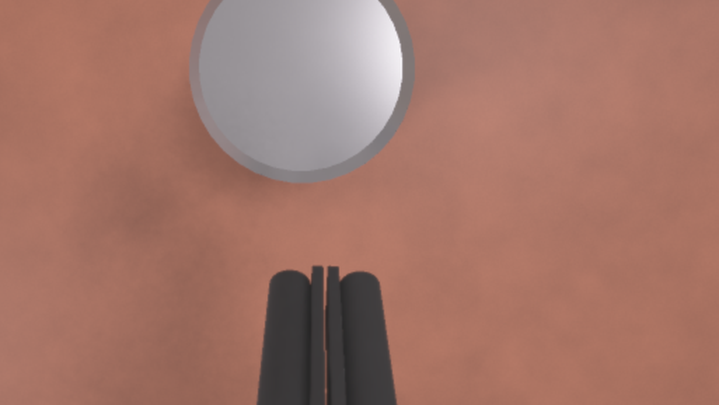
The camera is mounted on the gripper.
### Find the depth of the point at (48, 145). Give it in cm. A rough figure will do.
About 28 cm from the camera.

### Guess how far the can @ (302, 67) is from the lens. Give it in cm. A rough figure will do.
It's about 16 cm away.

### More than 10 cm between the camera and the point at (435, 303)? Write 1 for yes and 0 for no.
1

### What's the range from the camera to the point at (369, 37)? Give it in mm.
Roughly 160 mm from the viewpoint.

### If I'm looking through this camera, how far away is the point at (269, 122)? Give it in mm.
It's about 164 mm away.

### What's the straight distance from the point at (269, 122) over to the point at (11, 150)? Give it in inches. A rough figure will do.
Straight line: 8 in.

